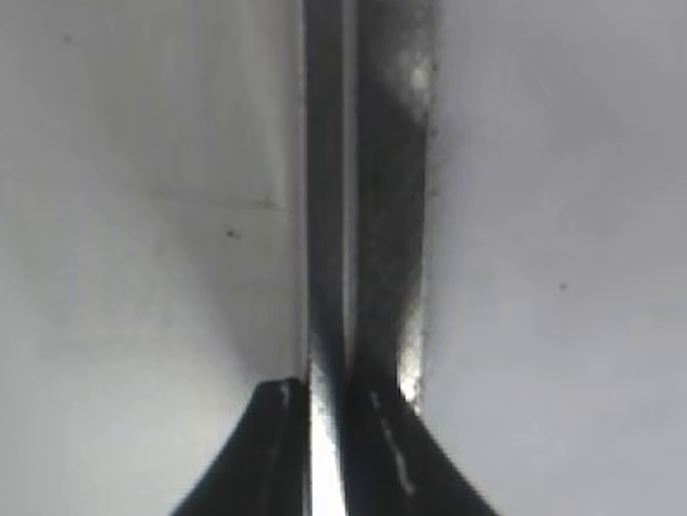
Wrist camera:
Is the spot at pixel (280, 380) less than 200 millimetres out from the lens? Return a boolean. True
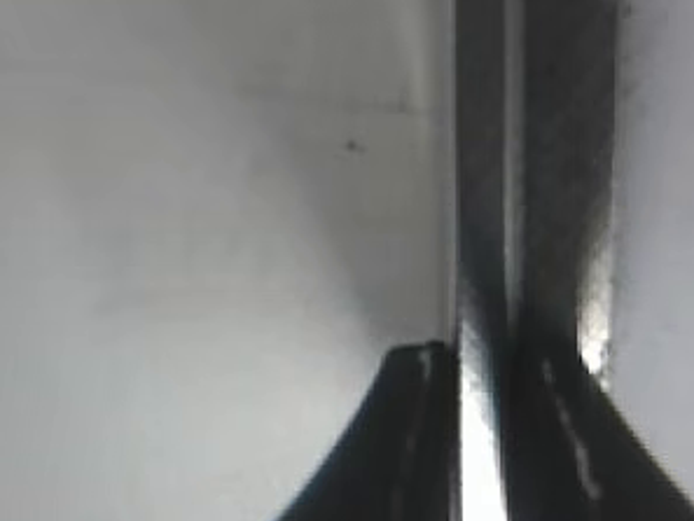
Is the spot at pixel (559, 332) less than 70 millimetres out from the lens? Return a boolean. False
